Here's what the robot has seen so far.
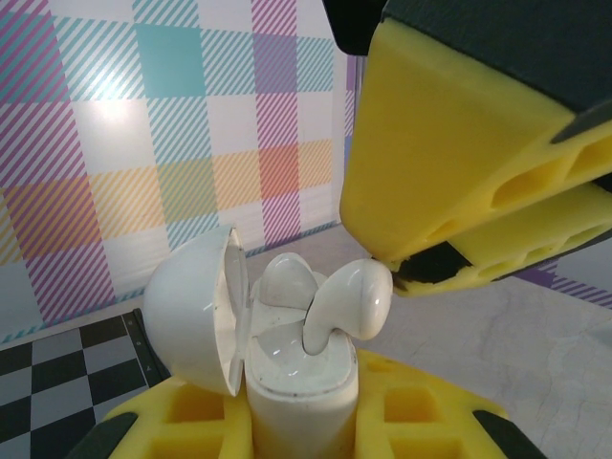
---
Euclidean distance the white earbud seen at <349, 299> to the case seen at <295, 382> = 17 mm
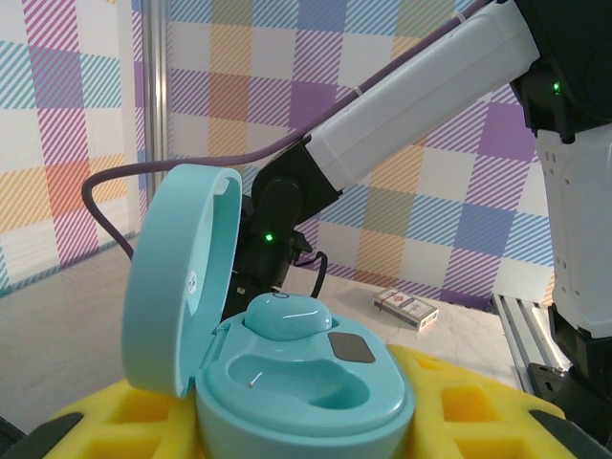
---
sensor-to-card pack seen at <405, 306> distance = 595 mm
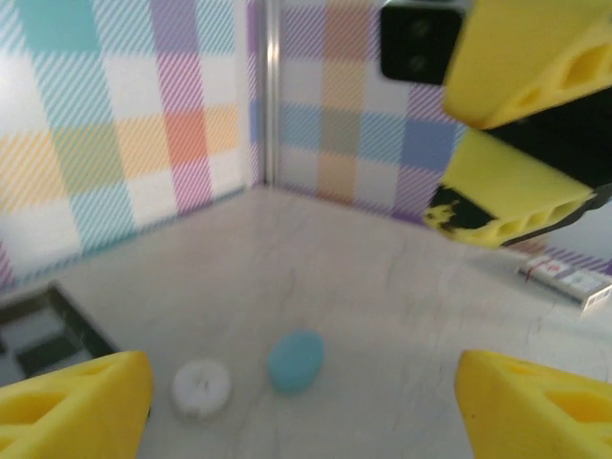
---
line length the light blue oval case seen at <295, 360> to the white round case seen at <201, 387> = 80 mm
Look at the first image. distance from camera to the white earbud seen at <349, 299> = 66 mm
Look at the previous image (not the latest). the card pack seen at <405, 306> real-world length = 89 mm
